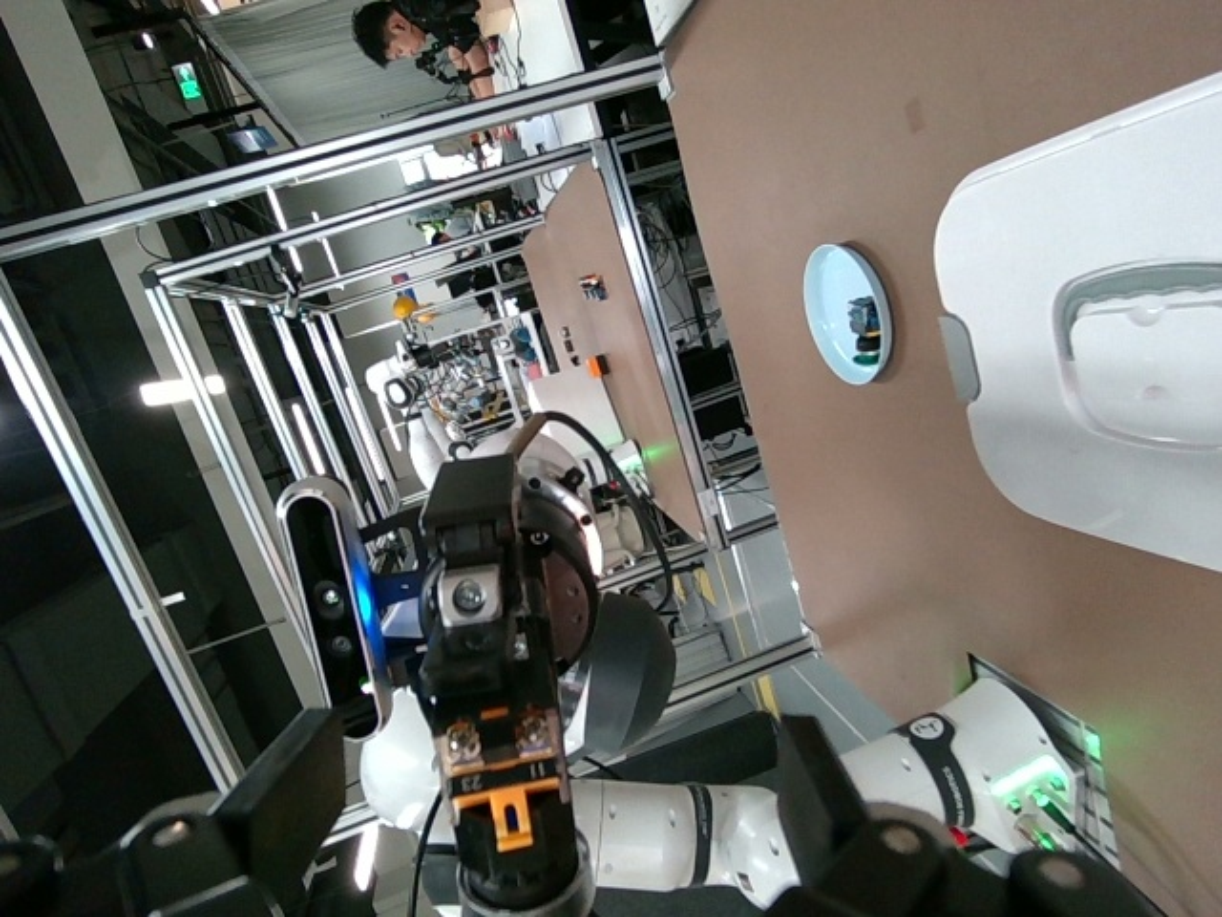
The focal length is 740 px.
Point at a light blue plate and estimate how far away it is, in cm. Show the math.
Pixel: (842, 276)
Endpoints: (828, 246), (868, 383)
Size in the image = √((868 − 828)² + (383 − 246)²) = 143 px
Actual size ≈ 18.3 cm
Depth = focal length × actual size / size in the image = 740 × 18.3 / 143 = 94.7 cm
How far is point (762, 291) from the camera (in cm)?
120.8
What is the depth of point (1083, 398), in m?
0.436
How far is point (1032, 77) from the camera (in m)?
0.571
